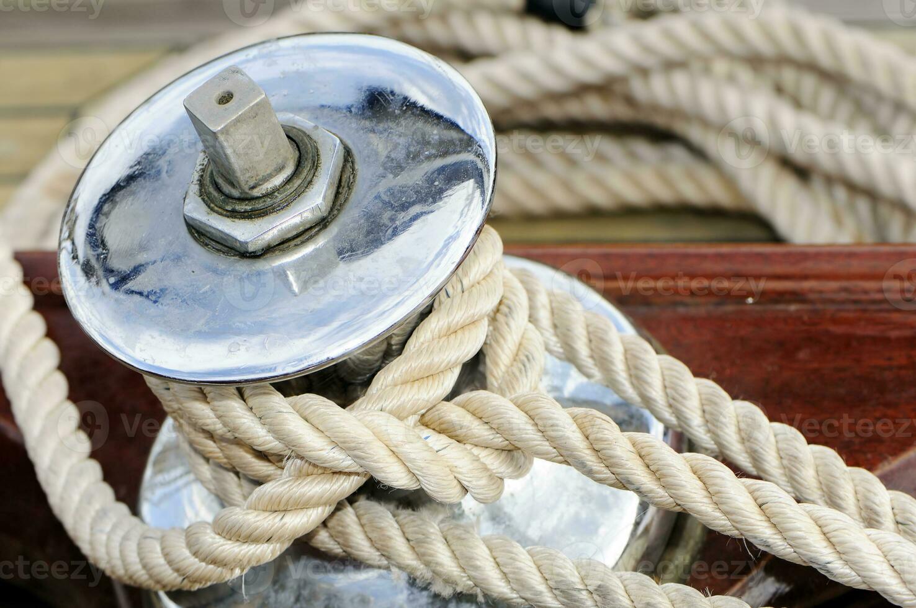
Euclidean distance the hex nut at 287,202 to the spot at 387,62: 0.069 m
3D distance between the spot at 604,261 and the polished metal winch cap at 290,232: 0.180 m
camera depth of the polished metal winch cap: 0.413 m
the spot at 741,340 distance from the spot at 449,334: 0.153 m
